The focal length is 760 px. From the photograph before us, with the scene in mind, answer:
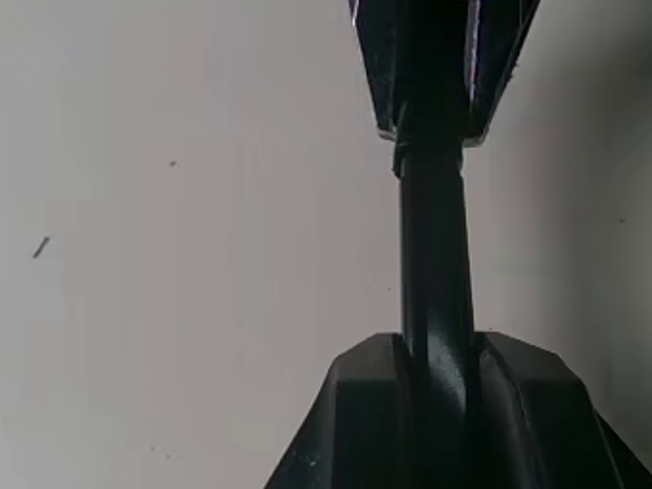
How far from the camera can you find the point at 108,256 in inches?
5.98

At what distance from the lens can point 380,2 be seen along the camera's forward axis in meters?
0.111

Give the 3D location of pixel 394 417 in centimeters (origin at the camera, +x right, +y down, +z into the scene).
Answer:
(0.6, 1.6, 7.0)

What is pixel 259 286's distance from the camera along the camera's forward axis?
13.3cm

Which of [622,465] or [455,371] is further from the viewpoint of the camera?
[455,371]

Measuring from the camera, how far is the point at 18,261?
160 millimetres

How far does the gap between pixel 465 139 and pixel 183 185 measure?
0.066 m

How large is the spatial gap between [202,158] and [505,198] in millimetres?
65

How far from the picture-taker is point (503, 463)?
2.90 inches

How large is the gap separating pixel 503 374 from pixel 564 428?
0.012 metres

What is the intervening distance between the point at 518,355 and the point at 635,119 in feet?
0.206

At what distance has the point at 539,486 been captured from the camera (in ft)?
0.210

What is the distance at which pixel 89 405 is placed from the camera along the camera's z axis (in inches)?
5.14

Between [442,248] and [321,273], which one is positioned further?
[321,273]

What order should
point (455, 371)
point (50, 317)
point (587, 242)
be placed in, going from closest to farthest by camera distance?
point (455, 371) → point (587, 242) → point (50, 317)

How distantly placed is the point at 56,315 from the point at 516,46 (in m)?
0.097

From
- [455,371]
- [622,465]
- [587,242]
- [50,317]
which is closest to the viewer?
[622,465]

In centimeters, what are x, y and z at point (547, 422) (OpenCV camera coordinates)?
(2.1, 1.7, 7.0)

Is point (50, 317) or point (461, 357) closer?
point (461, 357)

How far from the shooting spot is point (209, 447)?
0.117 metres

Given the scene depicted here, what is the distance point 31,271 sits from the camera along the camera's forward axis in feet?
0.514

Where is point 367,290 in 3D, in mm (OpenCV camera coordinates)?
(7, 8, 123)

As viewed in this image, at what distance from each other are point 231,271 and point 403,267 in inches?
1.71
